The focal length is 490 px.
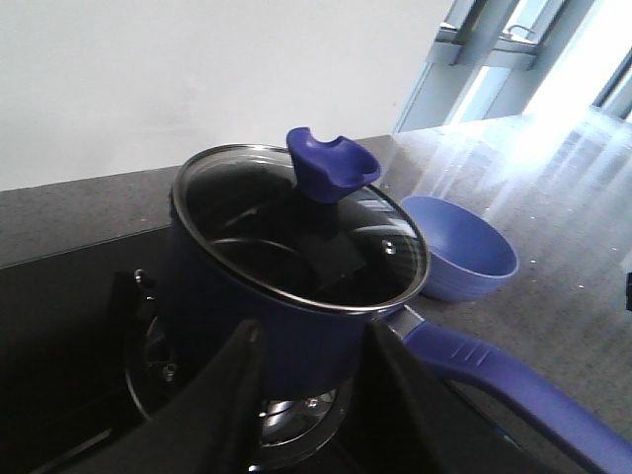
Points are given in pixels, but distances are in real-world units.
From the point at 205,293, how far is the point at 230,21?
1.131ft

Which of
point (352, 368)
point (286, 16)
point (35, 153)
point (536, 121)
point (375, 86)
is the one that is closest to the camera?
point (352, 368)

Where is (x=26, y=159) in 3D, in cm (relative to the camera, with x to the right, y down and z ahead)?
(-25.8, -5.1, 43.7)

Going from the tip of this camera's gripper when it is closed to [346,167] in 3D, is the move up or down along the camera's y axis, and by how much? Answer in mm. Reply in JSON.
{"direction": "up", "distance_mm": 63}

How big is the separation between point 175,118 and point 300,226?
299mm

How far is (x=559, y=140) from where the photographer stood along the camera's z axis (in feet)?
4.49

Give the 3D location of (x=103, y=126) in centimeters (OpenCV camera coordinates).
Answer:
(-20.6, -8.7, 47.3)

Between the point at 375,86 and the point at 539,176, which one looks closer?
the point at 375,86

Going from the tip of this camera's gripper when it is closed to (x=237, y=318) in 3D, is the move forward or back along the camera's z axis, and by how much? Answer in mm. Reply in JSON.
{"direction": "forward", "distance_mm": 145}

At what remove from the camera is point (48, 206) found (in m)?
0.45

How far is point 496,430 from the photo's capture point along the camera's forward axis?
6.8 cm

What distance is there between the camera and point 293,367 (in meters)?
0.28

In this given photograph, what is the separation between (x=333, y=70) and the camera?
68.4 cm

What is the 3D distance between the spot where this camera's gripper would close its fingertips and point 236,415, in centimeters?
2.9

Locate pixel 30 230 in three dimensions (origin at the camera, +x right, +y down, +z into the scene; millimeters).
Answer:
(-243, 11, 416)

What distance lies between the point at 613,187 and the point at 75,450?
1.34 m

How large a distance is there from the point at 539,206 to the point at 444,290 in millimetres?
475

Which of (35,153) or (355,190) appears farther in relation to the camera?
(35,153)

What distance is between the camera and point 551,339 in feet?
1.85

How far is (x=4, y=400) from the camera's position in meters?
0.30

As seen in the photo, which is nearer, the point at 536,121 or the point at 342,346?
the point at 342,346

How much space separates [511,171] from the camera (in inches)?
39.33

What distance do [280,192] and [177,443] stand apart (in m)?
0.25

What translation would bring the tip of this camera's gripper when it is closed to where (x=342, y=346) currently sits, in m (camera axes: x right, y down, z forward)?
(0.015, 0.040, 0.159)

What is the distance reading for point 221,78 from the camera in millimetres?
545

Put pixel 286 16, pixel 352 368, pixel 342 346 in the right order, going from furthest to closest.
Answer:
pixel 286 16, pixel 352 368, pixel 342 346

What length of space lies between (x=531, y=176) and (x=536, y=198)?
118 mm
